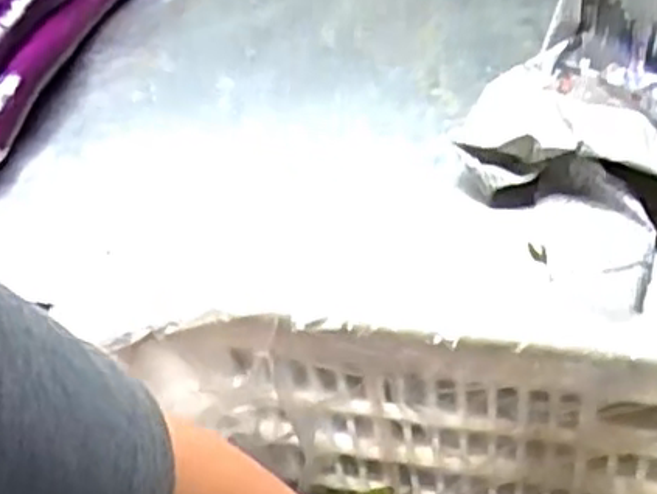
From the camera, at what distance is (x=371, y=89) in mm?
662

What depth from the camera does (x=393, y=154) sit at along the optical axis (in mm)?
626

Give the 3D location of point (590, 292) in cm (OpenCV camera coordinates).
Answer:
(14.8, 2.6, 50.3)

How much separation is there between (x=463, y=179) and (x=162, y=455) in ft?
1.125

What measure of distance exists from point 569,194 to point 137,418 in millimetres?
352

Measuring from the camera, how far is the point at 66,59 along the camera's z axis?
0.724 m

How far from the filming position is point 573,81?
1.887 feet

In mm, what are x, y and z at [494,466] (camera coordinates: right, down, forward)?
(86, 113, 461)

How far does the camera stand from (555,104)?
1.826ft

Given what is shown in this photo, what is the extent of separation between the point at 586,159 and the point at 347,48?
21.5 cm

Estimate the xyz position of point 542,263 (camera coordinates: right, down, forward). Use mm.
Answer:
(126, 10, 524)

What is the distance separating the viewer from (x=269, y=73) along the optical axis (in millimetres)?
681

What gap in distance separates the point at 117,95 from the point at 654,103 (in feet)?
1.265

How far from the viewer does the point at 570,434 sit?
42.4 centimetres

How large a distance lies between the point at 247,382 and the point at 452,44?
0.365m

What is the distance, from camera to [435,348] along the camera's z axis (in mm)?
384

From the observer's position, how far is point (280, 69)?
0.679 meters
